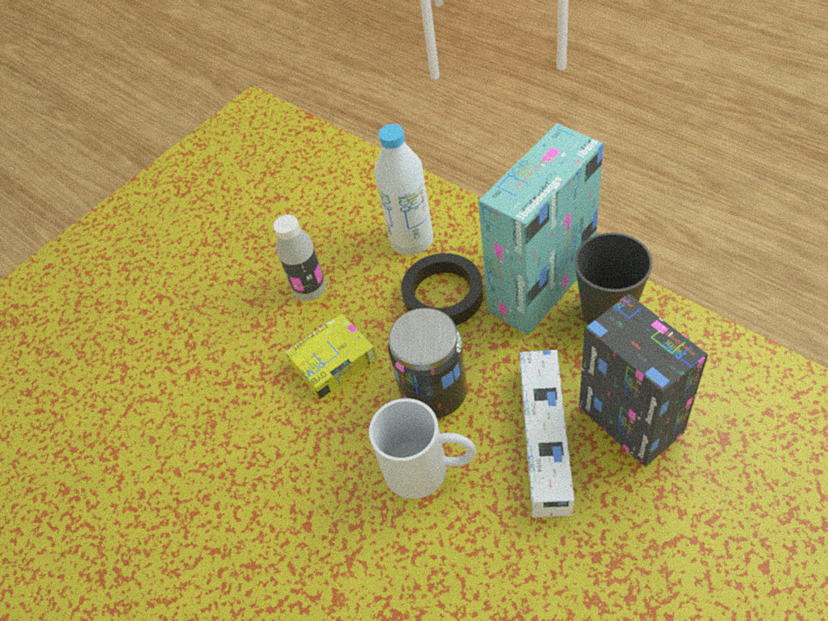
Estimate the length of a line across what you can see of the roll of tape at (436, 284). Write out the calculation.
True size ≈ 10.9 cm
Endpoints: (404, 275), (482, 297)
Apparent size = √((482 − 404)² + (297 − 275)²) = 81 px
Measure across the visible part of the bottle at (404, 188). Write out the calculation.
True size ≈ 6.0 cm
Endpoints: (378, 194), (425, 184)
Apparent size = √((425 − 378)² + (194 − 184)²) = 48 px
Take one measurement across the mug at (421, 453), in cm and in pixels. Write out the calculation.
True size ≈ 10.7 cm
Endpoints: (383, 407), (443, 479)
Apparent size = √((443 − 383)² + (479 − 407)²) = 94 px
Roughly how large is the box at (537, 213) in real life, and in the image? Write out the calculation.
True size ≈ 24.6 cm
Endpoints: (495, 315), (573, 130)
Apparent size = √((573 − 495)² + (315 − 130)²) = 201 px
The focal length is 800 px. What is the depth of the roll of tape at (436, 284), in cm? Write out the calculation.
Depth = focal length × true size / apparent size = 800 × 10.9 / 81 = 107.7 cm
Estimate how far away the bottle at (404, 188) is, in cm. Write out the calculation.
Depth = focal length × true size / apparent size = 800 × 6.0 / 48 = 100.0 cm
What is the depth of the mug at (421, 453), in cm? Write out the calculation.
Depth = focal length × true size / apparent size = 800 × 10.7 / 94 = 91.1 cm
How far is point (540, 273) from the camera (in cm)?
93.7
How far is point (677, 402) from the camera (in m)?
0.80
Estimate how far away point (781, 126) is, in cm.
213.9
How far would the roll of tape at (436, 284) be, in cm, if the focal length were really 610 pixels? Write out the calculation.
Depth = focal length × true size / apparent size = 610 × 10.9 / 81 = 82.1 cm
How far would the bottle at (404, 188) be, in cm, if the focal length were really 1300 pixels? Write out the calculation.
Depth = focal length × true size / apparent size = 1300 × 6.0 / 48 = 162.5 cm
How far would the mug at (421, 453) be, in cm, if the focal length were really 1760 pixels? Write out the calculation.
Depth = focal length × true size / apparent size = 1760 × 10.7 / 94 = 200.3 cm
